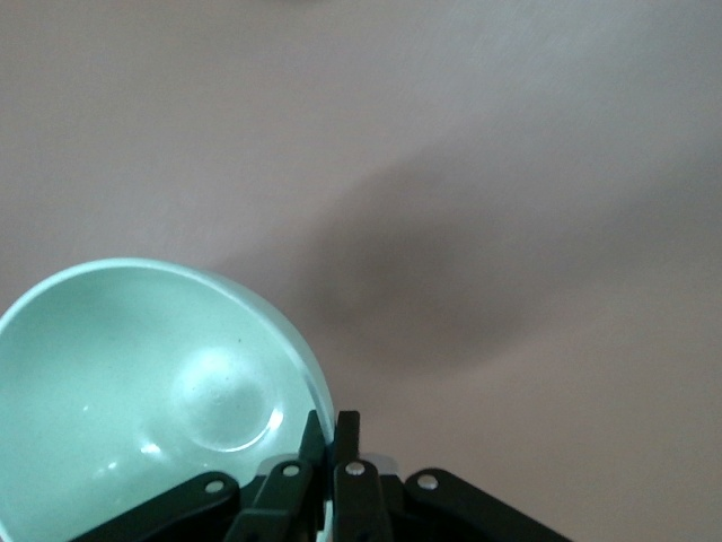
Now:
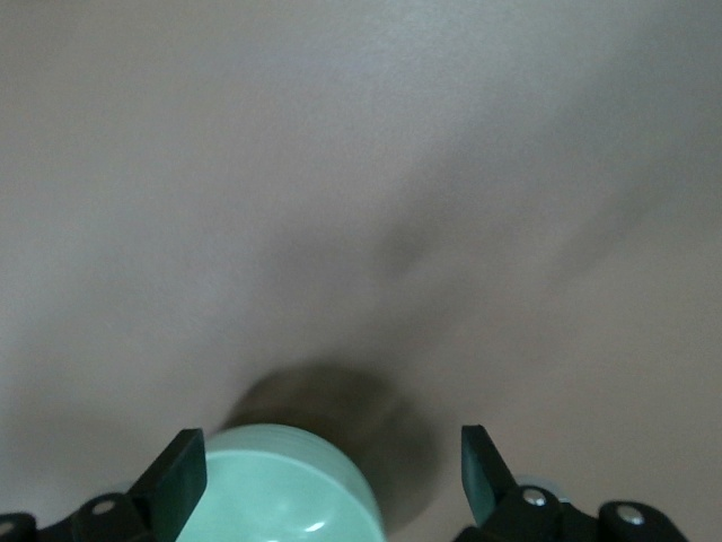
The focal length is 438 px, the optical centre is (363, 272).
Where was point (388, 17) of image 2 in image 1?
[528, 132]
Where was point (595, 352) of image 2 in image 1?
[572, 433]
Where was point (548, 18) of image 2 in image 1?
[642, 181]
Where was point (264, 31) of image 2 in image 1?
[431, 101]
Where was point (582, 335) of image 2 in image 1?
[569, 417]
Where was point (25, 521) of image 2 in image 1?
on the gripper
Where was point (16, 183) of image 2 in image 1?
[175, 131]
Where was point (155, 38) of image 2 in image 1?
[342, 70]
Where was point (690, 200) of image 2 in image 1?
[687, 349]
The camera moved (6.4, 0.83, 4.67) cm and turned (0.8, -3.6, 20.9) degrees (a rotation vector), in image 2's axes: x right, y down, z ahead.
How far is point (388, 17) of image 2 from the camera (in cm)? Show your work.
In image 1: (528, 132)
Lens distortion: small
Without the rotation = (528, 132) rotated by (-0.8, 3.6, -20.9) degrees = (497, 80)
Shift in x = 497 - 388 = 109 px
Pixels from centre = 497 - 363 = 134 px
Depth = (focal length * move right - pixels from centre * move ahead) / shift = (438 * 6.4 - 134 * 4.67) / 109 = (2803.2 - 625.78) / 109 = 2177.42 / 109 = 20.0 cm
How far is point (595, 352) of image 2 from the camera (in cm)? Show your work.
In image 1: (572, 433)
Lens distortion: small
Without the rotation = (572, 433) rotated by (-0.8, 3.6, -20.9) degrees = (655, 352)
Shift in x = 655 - 595 = 60 px
Pixels from centre = 655 - 363 = 292 px
Depth = (focal length * move right - pixels from centre * move ahead) / shift = (438 * 6.4 - 292 * 4.67) / 60 = (2803.2 - 1363.64) / 60 = 1439.56 / 60 = 24.0 cm
